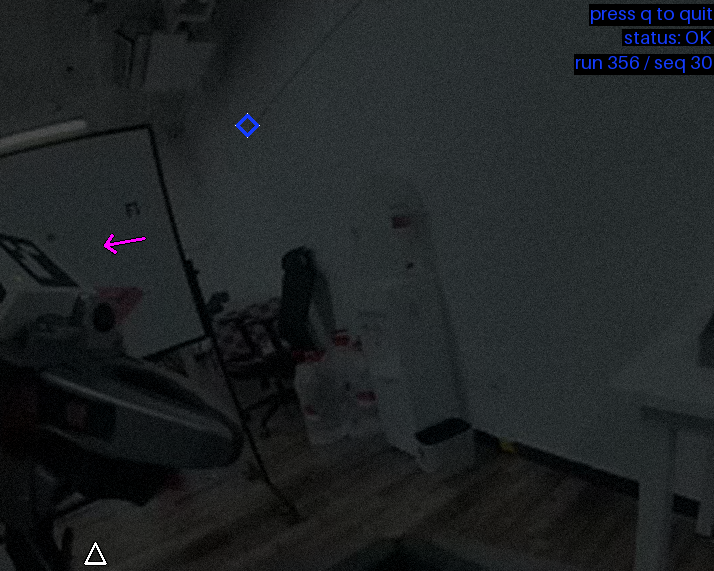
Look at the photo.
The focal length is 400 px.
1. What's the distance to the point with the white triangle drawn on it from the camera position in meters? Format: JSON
{"estimate_m": 1.46}
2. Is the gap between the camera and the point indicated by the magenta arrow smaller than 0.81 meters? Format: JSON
{"estimate": false}
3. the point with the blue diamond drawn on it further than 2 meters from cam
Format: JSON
{"estimate": true}
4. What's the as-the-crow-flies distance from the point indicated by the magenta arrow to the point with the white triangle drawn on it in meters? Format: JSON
{"estimate_m": 1.38}
